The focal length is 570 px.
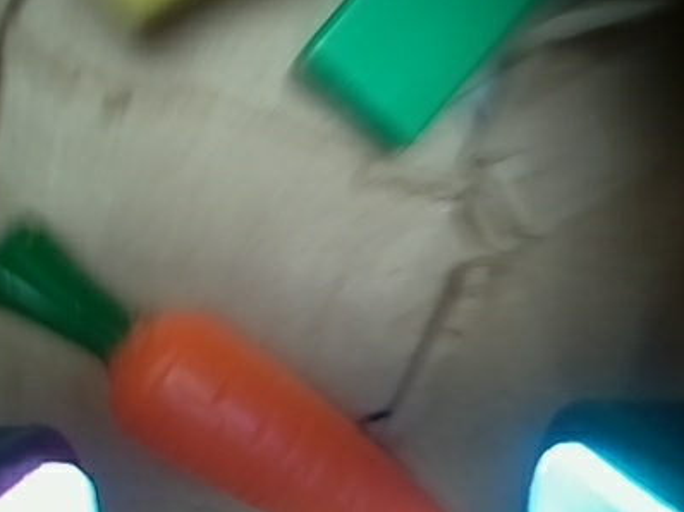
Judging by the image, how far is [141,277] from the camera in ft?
0.39

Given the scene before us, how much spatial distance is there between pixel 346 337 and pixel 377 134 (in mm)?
45

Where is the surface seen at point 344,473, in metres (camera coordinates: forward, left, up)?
(0.109, -0.001, -0.042)

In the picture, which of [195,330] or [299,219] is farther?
[299,219]

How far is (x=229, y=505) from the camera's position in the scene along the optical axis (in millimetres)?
125

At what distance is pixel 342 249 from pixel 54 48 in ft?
0.24

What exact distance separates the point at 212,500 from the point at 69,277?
2.39 inches

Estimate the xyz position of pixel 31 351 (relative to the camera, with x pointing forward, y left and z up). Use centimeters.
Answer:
(11.4, 6.5, -2.0)

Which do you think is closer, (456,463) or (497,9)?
(497,9)

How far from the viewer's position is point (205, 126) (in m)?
0.12

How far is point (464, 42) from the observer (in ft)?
0.38

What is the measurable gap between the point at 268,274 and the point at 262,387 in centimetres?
2.8

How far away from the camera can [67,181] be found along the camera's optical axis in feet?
0.37

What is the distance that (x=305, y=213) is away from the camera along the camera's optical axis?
0.410 ft

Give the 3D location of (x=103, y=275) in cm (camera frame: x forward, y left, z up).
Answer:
(11.6, 5.0, -0.4)

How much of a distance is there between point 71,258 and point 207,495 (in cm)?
6.1

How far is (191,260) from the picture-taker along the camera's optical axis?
120 mm

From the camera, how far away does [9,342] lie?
0.369 feet

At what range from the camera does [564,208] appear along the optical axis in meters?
0.13

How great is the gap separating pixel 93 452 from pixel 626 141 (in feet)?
0.46

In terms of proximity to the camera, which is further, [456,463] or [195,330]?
[456,463]
